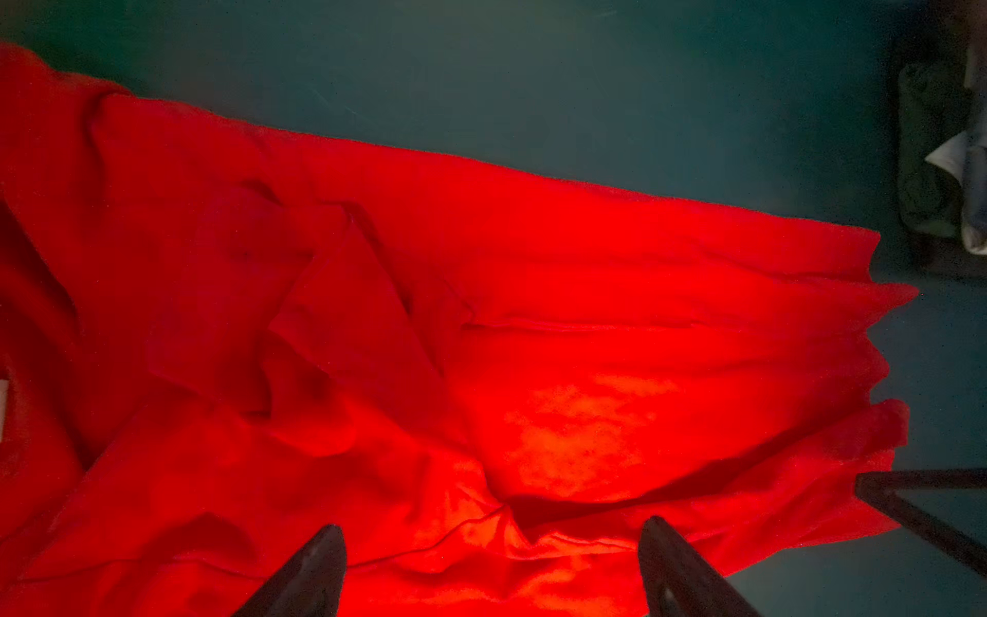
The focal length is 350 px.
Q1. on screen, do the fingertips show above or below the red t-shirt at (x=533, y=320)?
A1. below

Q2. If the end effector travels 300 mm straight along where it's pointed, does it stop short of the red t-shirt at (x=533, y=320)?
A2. no

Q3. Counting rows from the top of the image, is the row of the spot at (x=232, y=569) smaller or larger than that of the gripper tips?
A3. larger

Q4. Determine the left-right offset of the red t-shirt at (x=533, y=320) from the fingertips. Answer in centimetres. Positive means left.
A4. -3.0

